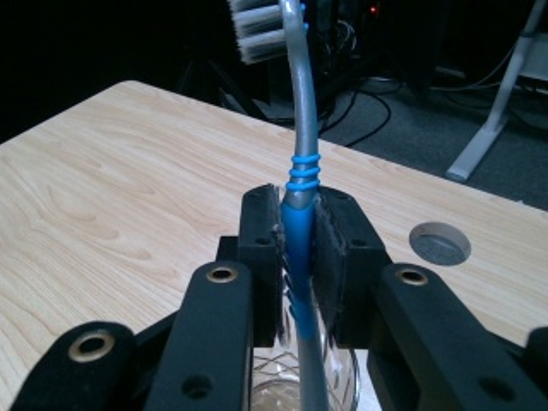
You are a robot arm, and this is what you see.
Is it the case that the point at (346, 127) is closer to the camera than the point at (74, 137)?
Nope.
The brush seen at (298, 232) is how far from the camera (inches)?
3.9
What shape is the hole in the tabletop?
Round.
Of the point at (221, 96) and the point at (40, 137), which has the smaller depth?
point at (40, 137)
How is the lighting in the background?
The background is dim, with much of it nearly black.
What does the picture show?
A black gripper holds a blue and grey toothbrush above a clear glass on a light wood-grain table.
